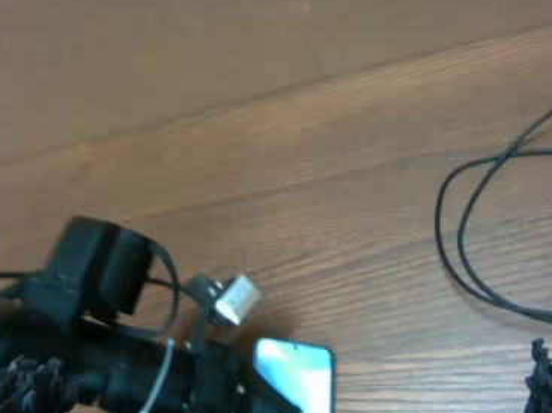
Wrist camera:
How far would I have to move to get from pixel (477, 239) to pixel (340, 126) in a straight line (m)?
approx. 0.22 meters
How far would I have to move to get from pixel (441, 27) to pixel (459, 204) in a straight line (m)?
approx. 0.24 meters
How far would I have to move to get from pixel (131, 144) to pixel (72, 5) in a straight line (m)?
approx. 0.21 meters
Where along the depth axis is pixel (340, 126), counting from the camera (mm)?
approx. 601 millimeters
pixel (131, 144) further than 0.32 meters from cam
yes
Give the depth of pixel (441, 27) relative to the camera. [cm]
approx. 59 centimeters
